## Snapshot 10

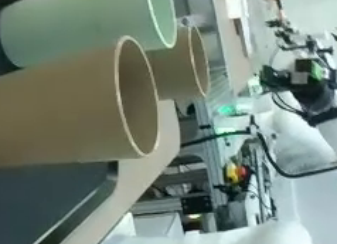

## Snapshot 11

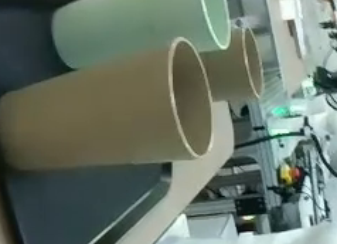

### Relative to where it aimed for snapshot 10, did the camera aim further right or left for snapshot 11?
left

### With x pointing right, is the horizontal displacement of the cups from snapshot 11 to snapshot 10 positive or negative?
negative

